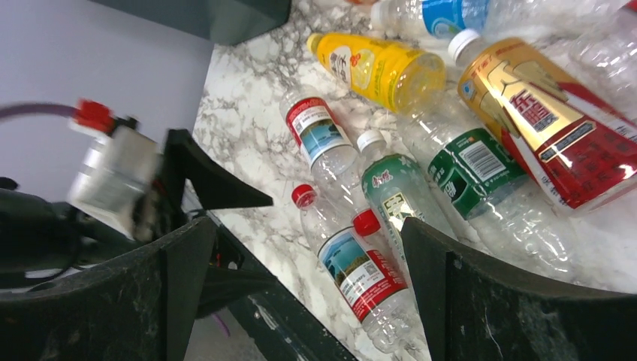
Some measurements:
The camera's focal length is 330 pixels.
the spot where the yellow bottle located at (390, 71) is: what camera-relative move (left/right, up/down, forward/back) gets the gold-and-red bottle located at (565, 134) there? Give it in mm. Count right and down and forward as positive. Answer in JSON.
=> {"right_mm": -98, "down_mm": -76, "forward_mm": 99}
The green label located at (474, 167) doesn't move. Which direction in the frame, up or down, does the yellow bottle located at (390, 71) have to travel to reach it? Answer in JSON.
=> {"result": "down"}
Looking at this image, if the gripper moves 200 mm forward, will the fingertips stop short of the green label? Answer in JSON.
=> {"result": false}
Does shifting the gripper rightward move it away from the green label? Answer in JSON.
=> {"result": false}
